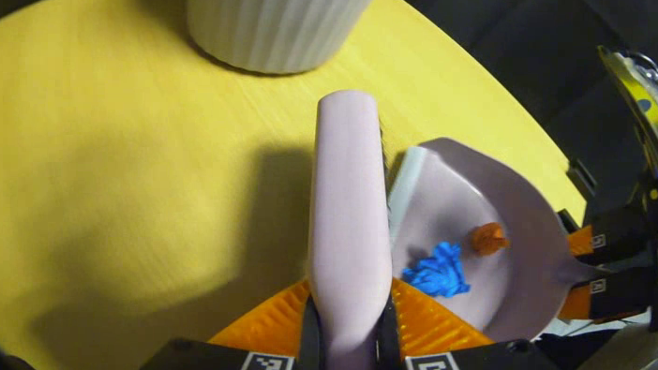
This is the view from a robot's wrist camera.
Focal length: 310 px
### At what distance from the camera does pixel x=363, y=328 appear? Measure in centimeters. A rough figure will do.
about 11 centimeters

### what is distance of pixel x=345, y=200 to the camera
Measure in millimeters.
about 131 millimeters

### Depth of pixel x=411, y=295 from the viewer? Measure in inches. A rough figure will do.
about 5 inches

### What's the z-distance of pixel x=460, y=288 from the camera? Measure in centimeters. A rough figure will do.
about 21 centimeters

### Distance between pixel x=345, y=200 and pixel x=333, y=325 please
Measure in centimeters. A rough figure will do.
about 6 centimeters

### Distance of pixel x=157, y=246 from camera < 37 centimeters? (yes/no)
yes

